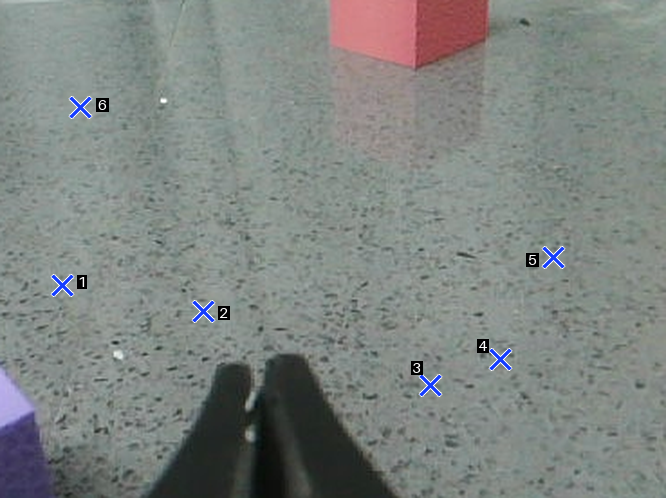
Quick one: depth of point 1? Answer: around 28.7 cm
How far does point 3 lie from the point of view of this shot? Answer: around 24.3 cm
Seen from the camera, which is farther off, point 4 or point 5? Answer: point 5
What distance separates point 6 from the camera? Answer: around 42.4 cm
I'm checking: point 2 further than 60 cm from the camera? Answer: no
